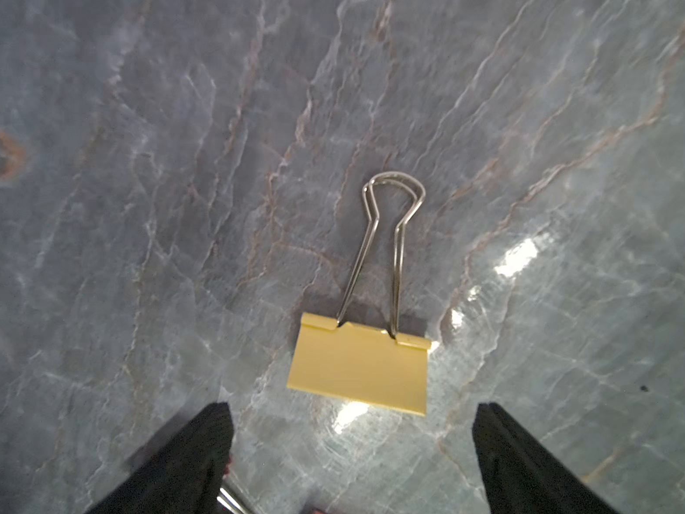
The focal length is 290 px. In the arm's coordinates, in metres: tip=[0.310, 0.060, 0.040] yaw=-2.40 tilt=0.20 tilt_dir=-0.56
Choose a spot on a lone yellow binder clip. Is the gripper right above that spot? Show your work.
Lone yellow binder clip: pixel (360, 363)
Where the gripper would land: (353, 399)
Offset right in the image ≈ 0.002 m
Offset up in the image ≈ 0.010 m
Image right, in the arm's axes = (cos(yaw), sin(yaw)) = (cos(-2.40), sin(-2.40)) = (-0.737, -0.675)
Image up, in the arm's axes = (-sin(yaw), cos(yaw)) = (0.675, -0.737)
Move = offset right × image right + offset up × image up = 0.002 × (-0.737, -0.675) + 0.010 × (0.675, -0.737) = (0.005, -0.009) m
Target = tip + move = (0.310, 0.060) + (0.005, -0.009) = (0.315, 0.051) m
Distance to move = √(0.005² + (-0.009)²) = 0.010 m
Lined up (within 0.02 m)? 0.010 < 0.02, so yes
